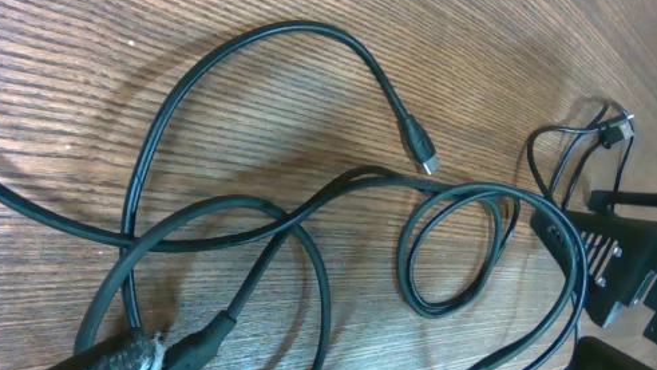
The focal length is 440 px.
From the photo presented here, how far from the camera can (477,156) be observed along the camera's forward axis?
0.232 metres

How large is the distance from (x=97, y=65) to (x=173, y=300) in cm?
7.7

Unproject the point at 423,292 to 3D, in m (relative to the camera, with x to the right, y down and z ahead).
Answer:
(0.052, 0.059, 0.231)

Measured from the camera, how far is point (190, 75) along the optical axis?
0.445 ft

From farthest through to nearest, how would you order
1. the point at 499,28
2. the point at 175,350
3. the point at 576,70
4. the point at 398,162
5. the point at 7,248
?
1. the point at 576,70
2. the point at 499,28
3. the point at 398,162
4. the point at 175,350
5. the point at 7,248

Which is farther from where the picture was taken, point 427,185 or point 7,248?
point 427,185

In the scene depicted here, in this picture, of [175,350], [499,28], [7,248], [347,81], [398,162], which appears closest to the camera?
[7,248]

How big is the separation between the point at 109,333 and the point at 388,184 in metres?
0.119

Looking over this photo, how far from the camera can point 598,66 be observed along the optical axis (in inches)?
11.58

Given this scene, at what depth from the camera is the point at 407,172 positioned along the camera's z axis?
20.3 centimetres

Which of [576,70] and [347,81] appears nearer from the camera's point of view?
[347,81]

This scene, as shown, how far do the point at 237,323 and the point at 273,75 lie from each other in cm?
9.3

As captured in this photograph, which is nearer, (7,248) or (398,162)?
(7,248)

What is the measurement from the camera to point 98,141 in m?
0.128

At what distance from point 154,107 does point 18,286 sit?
0.061 meters

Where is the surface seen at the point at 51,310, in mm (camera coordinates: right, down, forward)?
(-79, 36, 130)

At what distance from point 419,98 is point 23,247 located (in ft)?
0.507

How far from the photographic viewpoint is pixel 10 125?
0.380 ft

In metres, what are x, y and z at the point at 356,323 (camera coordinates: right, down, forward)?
(0.014, 0.066, 0.205)

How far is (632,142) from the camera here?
36.3 cm

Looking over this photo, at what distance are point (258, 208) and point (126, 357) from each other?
0.250 feet

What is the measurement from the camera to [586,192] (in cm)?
32.8

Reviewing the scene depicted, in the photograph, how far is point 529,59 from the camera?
9.50 inches
